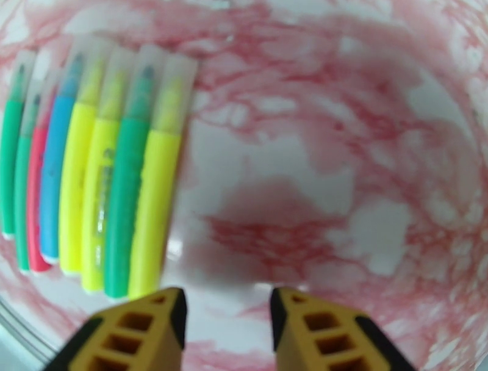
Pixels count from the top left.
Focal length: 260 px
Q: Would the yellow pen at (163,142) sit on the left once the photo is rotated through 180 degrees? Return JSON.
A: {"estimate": "no"}
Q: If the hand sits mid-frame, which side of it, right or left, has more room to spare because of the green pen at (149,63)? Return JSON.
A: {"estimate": "right"}
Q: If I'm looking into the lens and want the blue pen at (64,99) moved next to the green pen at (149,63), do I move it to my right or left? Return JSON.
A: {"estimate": "left"}
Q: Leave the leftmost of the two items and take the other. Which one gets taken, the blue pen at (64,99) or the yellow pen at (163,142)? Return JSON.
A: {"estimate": "the yellow pen"}
